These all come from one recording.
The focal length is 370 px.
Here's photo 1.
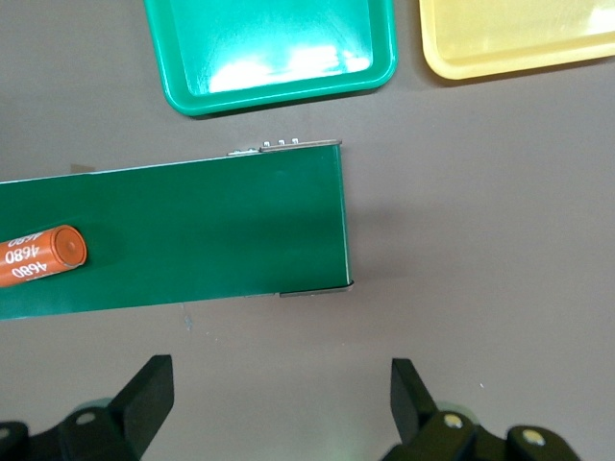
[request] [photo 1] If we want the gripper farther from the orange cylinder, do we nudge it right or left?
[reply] right
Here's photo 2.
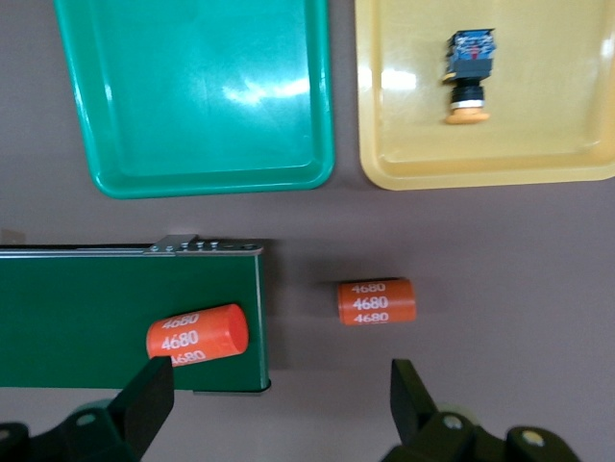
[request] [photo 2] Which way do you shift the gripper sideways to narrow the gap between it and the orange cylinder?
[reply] left
